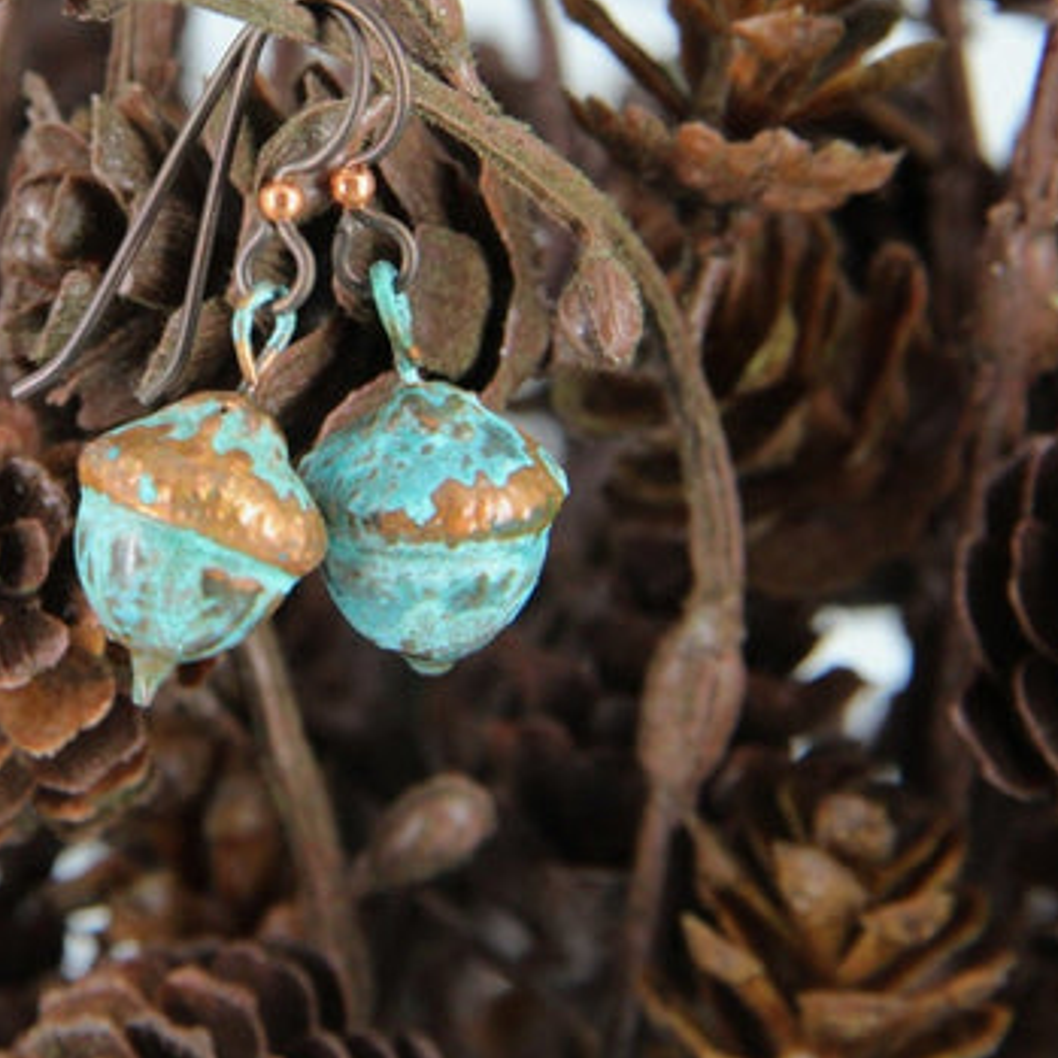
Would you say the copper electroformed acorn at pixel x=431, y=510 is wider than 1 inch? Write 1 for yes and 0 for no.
0

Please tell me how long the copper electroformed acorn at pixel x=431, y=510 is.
0.8 inches

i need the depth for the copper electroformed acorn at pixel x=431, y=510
5.8 inches

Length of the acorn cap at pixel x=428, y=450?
0.5 inches

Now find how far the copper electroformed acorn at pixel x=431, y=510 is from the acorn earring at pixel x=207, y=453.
0.4 inches

